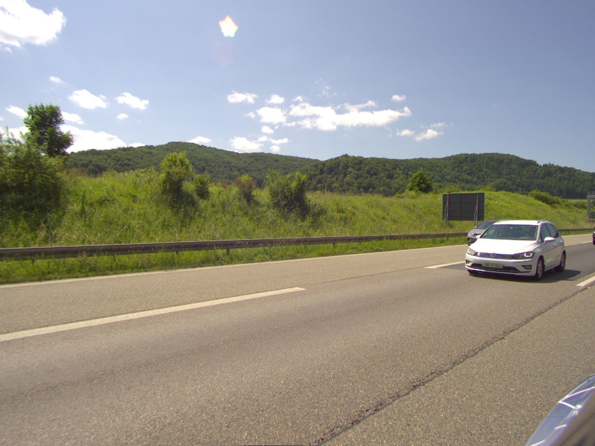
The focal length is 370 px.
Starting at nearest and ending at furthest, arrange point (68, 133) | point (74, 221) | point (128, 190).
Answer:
point (74, 221), point (128, 190), point (68, 133)

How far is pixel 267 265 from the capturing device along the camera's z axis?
12.2 m

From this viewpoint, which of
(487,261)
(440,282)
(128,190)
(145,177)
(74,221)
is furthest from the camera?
(145,177)

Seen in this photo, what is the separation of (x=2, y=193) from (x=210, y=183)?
30.5 ft

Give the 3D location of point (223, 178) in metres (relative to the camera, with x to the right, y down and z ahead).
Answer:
(-4.14, -2.41, 20.37)

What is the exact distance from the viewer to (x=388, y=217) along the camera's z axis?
27961mm

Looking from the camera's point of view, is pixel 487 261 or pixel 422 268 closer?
pixel 487 261

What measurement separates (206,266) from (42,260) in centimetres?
446

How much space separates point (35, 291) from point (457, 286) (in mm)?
9089

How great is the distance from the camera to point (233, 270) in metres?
11.0

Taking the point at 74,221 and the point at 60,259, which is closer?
the point at 60,259

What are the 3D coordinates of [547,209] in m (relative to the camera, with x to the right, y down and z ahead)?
(46.00, -2.47, 71.18)

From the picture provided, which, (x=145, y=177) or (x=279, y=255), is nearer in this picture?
(x=279, y=255)

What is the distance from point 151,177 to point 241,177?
4999 mm

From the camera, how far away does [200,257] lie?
39.6 feet

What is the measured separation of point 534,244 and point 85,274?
1181 cm

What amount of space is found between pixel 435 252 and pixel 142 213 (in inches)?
523

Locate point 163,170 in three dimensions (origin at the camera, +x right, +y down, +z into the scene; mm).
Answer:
(-6320, -2398, 16991)

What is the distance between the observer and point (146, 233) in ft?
48.2

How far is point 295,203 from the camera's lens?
74.1 ft

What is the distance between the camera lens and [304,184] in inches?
893

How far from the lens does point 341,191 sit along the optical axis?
29.1 meters

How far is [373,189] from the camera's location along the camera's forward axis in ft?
108
